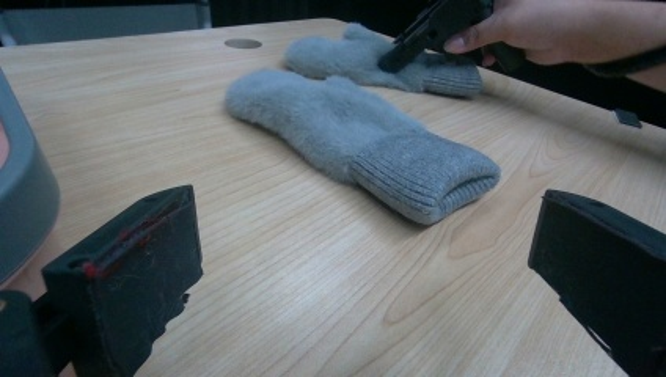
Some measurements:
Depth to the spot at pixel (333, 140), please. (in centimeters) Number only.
23.7
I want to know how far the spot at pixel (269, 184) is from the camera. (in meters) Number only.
0.223
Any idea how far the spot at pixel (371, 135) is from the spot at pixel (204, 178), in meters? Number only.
0.116
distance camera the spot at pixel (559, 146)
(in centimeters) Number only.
31.2
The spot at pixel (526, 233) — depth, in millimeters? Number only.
209
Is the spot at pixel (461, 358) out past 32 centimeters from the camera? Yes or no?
No
